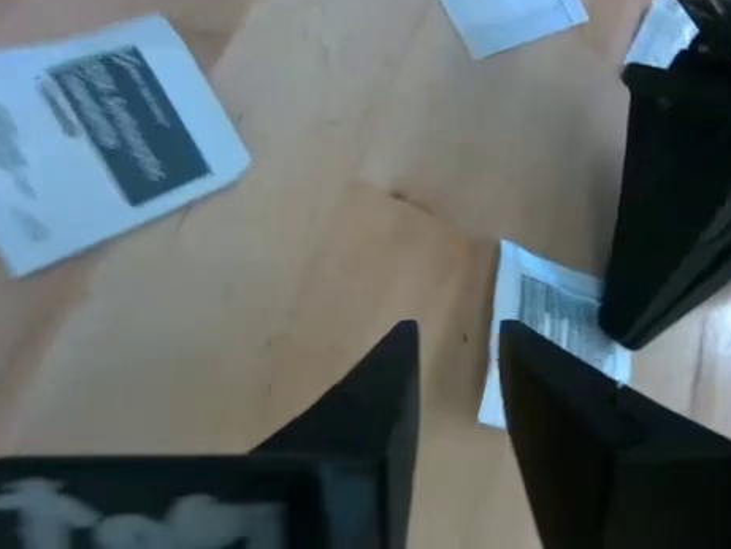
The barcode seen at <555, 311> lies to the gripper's right.
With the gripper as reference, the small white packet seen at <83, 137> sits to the left.
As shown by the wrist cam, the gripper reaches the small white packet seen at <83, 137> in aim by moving up.
